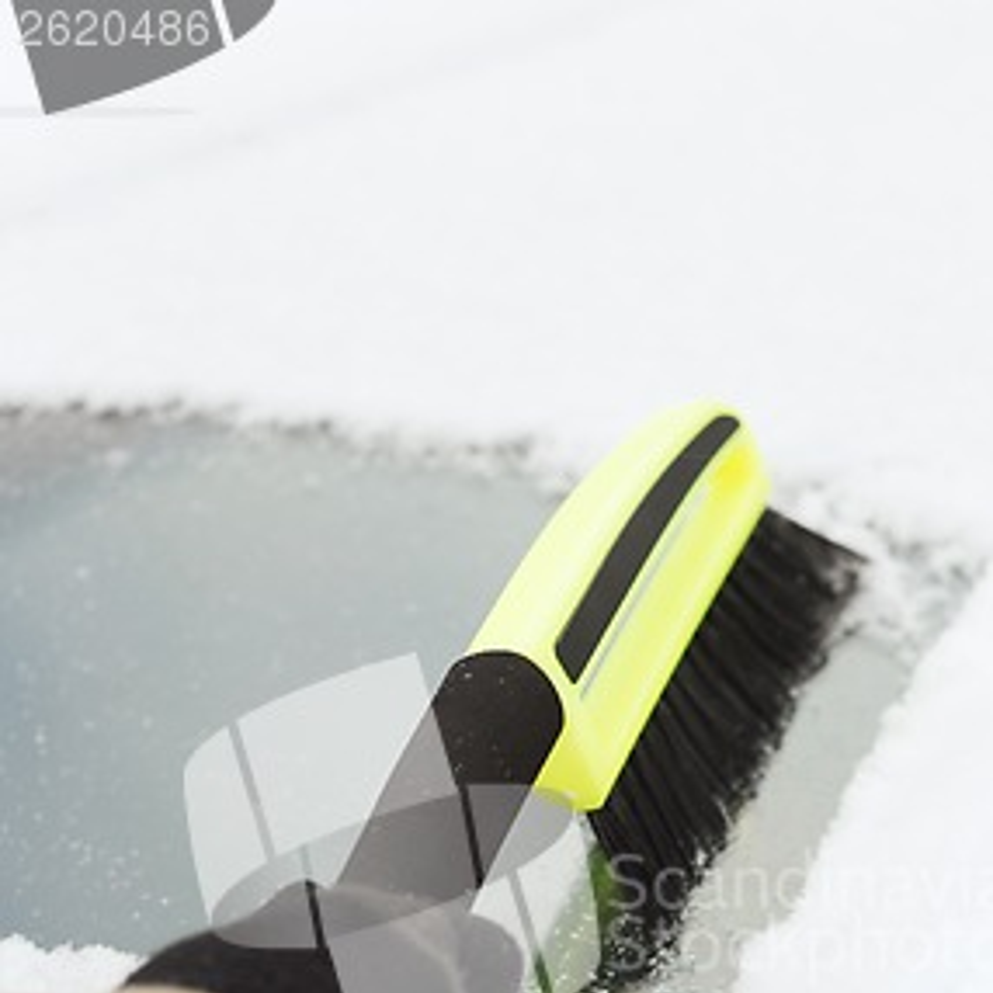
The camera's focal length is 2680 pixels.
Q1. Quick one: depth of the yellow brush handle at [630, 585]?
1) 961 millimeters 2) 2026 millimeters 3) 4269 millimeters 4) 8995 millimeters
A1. 1)

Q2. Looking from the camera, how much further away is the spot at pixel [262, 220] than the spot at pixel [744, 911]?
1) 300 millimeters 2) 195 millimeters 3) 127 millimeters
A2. 1)

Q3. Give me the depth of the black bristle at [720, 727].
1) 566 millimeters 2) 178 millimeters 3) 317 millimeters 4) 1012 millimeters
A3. 4)

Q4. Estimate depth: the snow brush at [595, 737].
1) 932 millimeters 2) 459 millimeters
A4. 1)

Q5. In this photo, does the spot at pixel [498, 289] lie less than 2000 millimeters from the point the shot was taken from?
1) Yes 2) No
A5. 1)

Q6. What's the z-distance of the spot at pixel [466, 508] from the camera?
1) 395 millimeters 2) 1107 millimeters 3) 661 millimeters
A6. 2)

